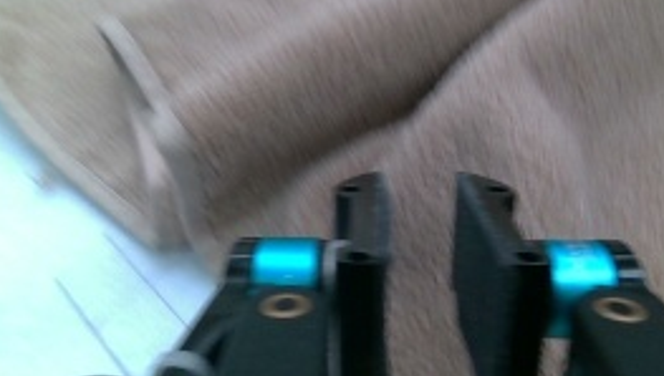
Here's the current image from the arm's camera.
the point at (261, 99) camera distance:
0.164 m.
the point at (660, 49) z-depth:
0.188 m.
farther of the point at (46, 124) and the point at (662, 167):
The point at (46, 124).
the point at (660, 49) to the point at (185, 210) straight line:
0.172 m.
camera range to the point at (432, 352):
0.132 m.
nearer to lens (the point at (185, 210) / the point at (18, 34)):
The point at (185, 210).
